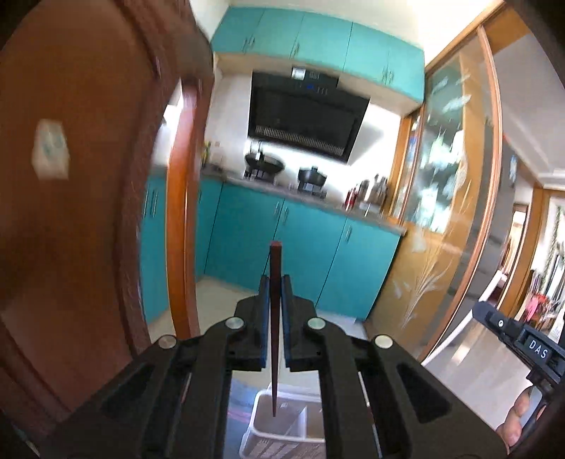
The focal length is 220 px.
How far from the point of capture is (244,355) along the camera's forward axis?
0.066 m

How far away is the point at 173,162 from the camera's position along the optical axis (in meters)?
0.225

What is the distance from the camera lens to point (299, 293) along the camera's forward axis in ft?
4.914

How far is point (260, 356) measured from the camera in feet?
0.218

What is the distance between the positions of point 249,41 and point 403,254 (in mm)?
2022

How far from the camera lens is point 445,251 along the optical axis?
836mm

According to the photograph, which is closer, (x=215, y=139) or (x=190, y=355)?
(x=190, y=355)

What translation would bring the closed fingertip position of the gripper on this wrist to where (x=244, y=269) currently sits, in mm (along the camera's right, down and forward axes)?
(-201, 262, 1387)

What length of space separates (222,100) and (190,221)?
2.069 metres

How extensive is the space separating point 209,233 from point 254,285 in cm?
49.3

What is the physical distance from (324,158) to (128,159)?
1.868 meters

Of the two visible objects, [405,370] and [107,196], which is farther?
[107,196]

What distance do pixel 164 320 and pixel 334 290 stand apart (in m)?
1.131

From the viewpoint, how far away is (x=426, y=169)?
3.903 ft

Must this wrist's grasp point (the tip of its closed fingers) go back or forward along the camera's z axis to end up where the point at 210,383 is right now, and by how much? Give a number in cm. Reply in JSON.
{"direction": "back", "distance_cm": 8.2}

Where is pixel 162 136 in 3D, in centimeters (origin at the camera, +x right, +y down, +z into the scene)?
(-46.8, -38.7, 77.6)

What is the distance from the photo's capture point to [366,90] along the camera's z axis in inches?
56.38

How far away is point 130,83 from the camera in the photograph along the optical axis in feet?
0.365

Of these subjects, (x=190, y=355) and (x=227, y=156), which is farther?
(x=227, y=156)

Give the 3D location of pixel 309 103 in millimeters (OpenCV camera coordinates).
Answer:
(282, -961, 1473)

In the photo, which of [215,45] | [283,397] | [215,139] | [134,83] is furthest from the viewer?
[215,139]

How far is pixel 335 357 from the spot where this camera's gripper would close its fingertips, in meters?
0.075

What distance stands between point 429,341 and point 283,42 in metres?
2.171

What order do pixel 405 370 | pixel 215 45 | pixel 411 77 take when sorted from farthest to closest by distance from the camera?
pixel 215 45 > pixel 411 77 > pixel 405 370

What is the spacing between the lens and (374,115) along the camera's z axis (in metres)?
1.712

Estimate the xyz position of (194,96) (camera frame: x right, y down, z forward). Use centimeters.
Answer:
(-9.5, -15.9, 21.5)

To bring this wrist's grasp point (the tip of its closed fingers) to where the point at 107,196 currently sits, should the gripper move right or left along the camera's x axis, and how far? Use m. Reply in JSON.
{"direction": "left", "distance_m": 0.116}
